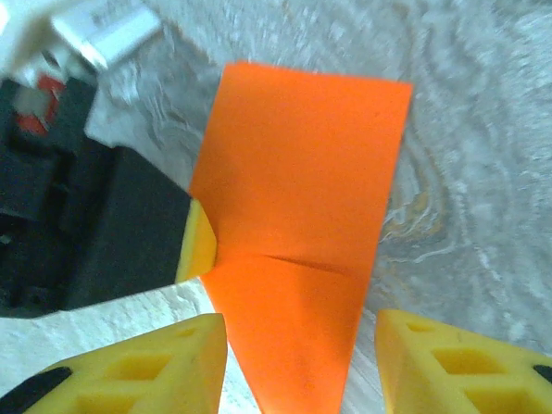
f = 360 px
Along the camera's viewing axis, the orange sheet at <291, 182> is 180 millimeters out.
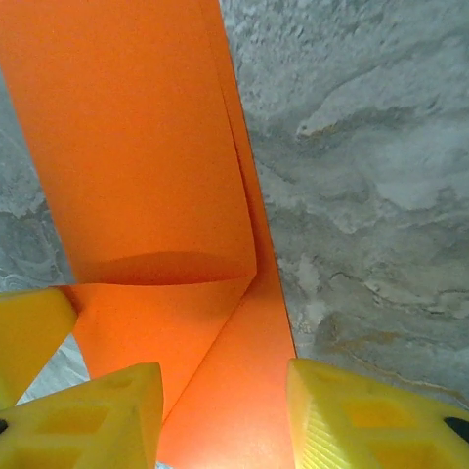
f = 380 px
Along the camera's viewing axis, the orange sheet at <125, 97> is 107 millimeters out.
